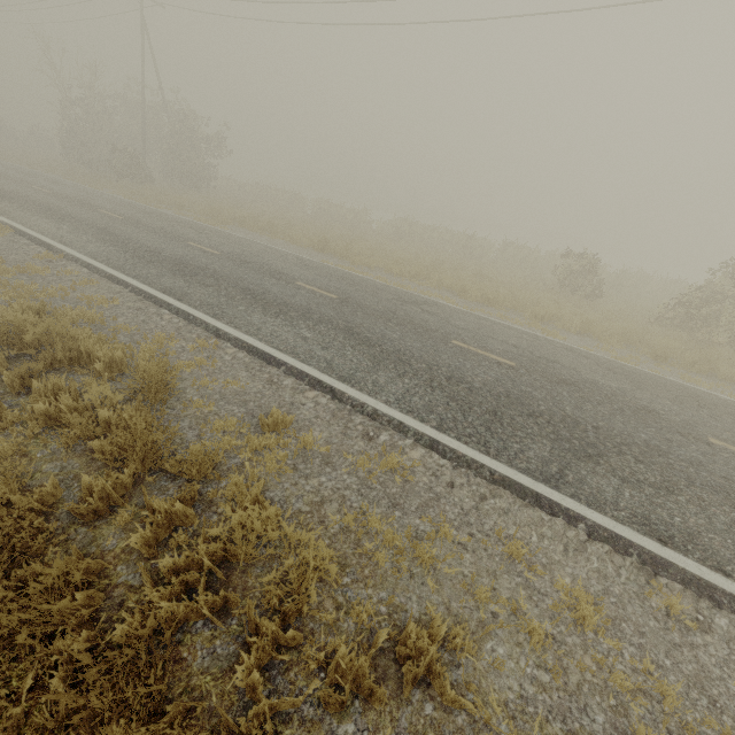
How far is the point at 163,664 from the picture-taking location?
266cm

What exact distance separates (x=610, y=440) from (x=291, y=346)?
5.74m

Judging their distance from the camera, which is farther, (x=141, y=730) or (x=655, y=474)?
(x=655, y=474)

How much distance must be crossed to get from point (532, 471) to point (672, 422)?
399 centimetres

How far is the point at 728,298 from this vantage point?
13023 mm

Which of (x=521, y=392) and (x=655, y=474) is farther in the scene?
(x=521, y=392)

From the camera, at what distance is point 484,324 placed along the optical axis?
1066 centimetres

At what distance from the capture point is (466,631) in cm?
313

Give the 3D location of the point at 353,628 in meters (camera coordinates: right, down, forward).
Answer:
(-0.12, 2.13, 3.00)

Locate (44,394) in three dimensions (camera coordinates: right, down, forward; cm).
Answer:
(-400, 33, 454)

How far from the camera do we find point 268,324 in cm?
781

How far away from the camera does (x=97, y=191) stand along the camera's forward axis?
2064 centimetres

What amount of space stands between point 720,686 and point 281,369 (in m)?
6.23

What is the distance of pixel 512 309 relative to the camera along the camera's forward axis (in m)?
14.0

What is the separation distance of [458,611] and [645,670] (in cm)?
156

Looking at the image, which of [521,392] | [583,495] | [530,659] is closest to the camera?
[530,659]

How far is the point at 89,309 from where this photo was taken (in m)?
7.39

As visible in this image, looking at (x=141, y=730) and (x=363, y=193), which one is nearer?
(x=141, y=730)

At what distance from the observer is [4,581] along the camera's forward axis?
8.73ft

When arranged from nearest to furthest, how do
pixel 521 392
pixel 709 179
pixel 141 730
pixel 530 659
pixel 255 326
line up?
1. pixel 141 730
2. pixel 530 659
3. pixel 521 392
4. pixel 255 326
5. pixel 709 179
